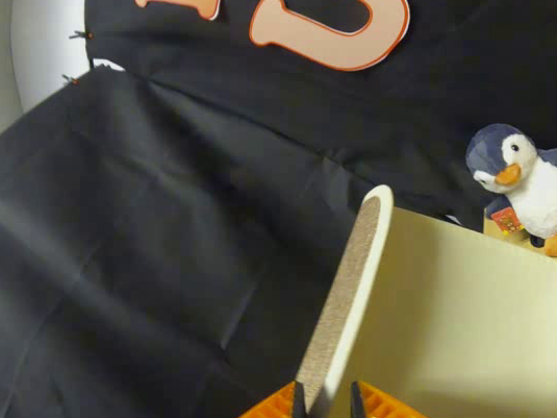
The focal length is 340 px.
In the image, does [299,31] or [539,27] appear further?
[299,31]

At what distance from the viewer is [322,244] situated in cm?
89.6

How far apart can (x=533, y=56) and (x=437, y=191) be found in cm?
50.1

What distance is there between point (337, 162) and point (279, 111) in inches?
9.12

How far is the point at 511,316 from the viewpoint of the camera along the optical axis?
177 mm

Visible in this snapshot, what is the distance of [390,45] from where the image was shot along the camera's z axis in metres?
0.588

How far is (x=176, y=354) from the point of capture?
0.685m

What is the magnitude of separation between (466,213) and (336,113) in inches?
18.80

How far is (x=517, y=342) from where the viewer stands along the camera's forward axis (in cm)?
16.8

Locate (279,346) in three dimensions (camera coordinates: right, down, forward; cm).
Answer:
(-0.5, 36.8, 74.5)

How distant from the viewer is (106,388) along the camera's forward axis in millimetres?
604

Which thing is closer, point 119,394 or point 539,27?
point 539,27

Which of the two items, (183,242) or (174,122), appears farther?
(174,122)

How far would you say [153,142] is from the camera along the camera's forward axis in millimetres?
936

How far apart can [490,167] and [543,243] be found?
0.614 ft

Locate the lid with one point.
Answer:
(347, 304)

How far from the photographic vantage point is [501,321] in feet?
0.574

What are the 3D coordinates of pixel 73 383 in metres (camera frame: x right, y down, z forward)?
(-0.500, 0.434, 0.589)

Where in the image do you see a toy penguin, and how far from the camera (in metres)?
[533, 186], 0.374 metres
